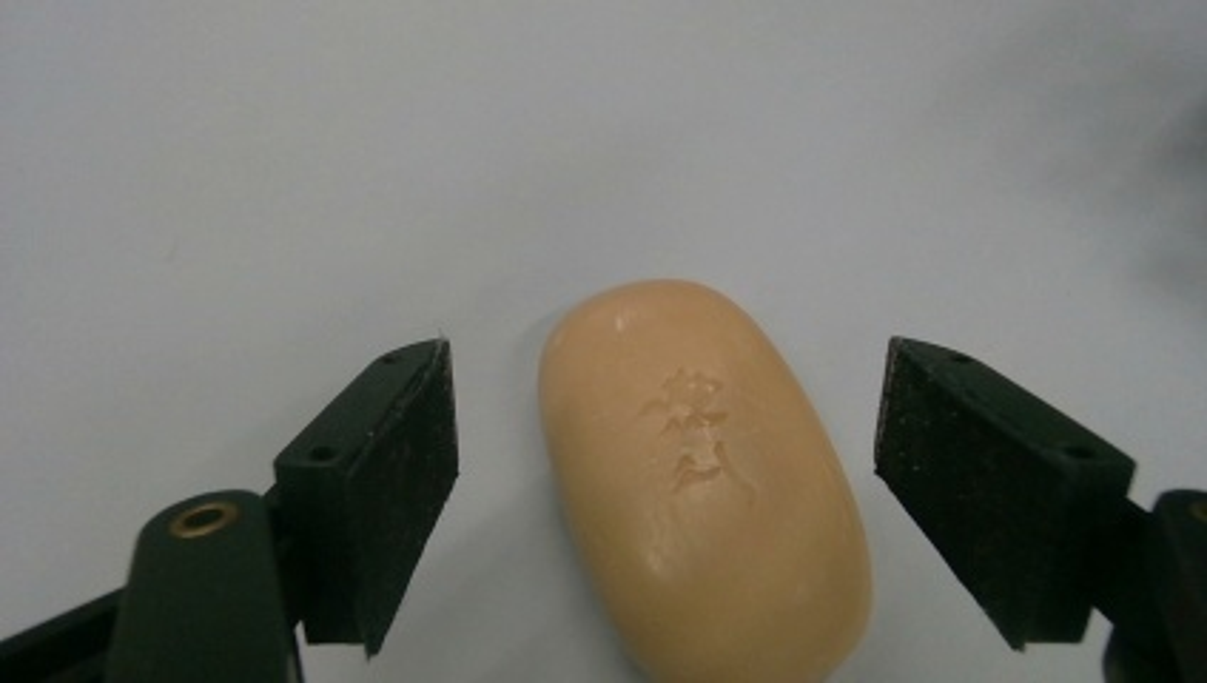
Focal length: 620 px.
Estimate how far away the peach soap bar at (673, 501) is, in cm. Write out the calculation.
Real size ≈ 5.7 cm
Opposite edges: (575, 539), (831, 441)
Size in the image = √((831 − 575)² + (539 − 441)²) = 274 px
Depth = focal length × real size / size in the image = 620 × 5.7 / 274 = 12.9 cm
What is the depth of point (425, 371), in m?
0.089
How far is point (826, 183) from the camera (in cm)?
19.4
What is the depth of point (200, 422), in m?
0.149
